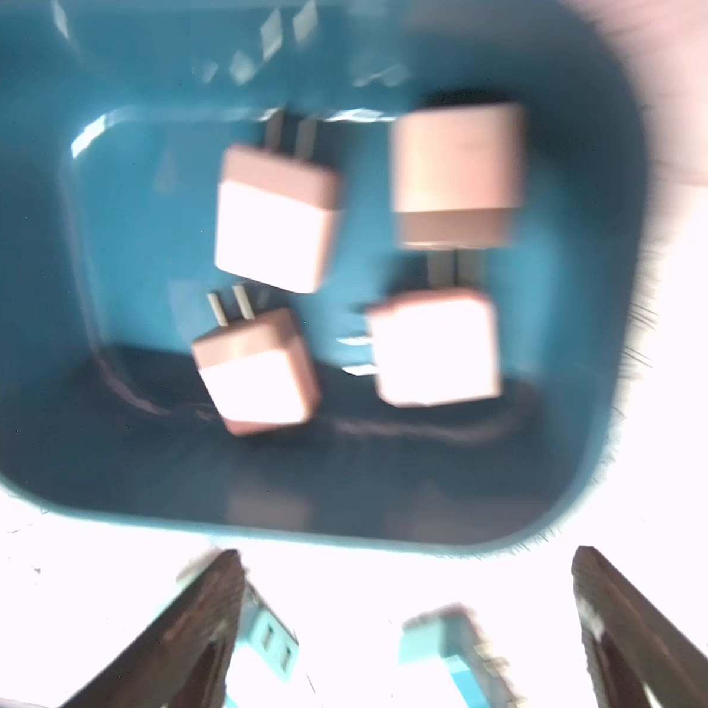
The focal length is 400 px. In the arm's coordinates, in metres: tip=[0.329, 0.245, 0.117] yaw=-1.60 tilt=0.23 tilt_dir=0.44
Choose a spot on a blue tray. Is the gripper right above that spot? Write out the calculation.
Blue tray: pixel (49, 121)
Where the gripper would land: (434, 399)
Error right in the picture ~ -0.161 m
Error up in the picture ~ 0.113 m
Picture right, in the arm's axes = (cos(yaw), sin(yaw)) = (cos(-1.60), sin(-1.60)) = (-0.029, -1.000)
Picture up, in the arm's axes = (-sin(yaw), cos(yaw)) = (1.000, -0.029)
Move = error right * picture right + error up * picture up = -0.161 * (-0.029, -1.000) + 0.113 * (1.000, -0.029) = (0.118, 0.158) m
New position = tip + move = (0.329, 0.245) + (0.118, 0.158) = (0.447, 0.403) m
Length of the move = sqrt(0.118**2 + 0.158**2) = 0.197 m
Lined up (within 0.02 m)? 0.197 >= 0.02, so no
